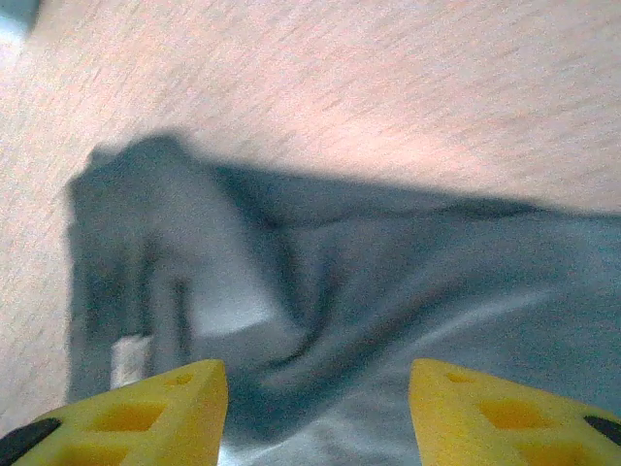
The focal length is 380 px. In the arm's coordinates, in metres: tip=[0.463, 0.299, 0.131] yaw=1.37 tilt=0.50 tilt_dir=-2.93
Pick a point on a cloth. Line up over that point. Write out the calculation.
Cloth: pixel (315, 283)
Going straight down, the gripper lands at: (358, 306)
Gap right in the picture ≈ -0.022 m
Gap up in the picture ≈ 0.010 m
Picture right, in the arm's axes = (cos(yaw), sin(yaw)) = (cos(1.37), sin(1.37)) = (0.199, 0.980)
Picture up, in the arm's axes = (-sin(yaw), cos(yaw)) = (-0.980, 0.199)
Move = gap right · picture right + gap up · picture up = -0.022 · (0.199, 0.980) + 0.010 · (-0.980, 0.199) = (-0.014, -0.020) m
Goal = tip + move = (0.463, 0.299) + (-0.014, -0.020) = (0.449, 0.279) m
Length of the move = √((-0.014)² + (-0.020)²) = 0.024 m
Lined up already (within 0.02 m)? 0.024 ≥ 0.02, so no
